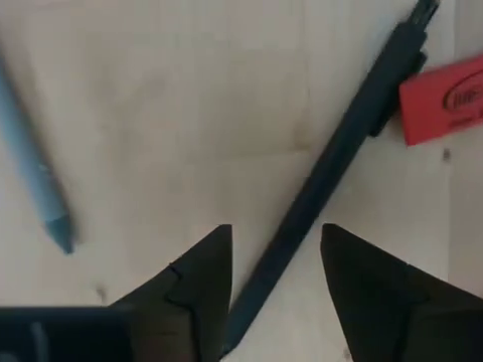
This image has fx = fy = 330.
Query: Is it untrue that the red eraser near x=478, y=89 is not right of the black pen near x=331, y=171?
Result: Yes.
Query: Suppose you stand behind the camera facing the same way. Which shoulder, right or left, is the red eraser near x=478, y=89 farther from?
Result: Left.
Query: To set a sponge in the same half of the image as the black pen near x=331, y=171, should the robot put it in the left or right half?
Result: Right.
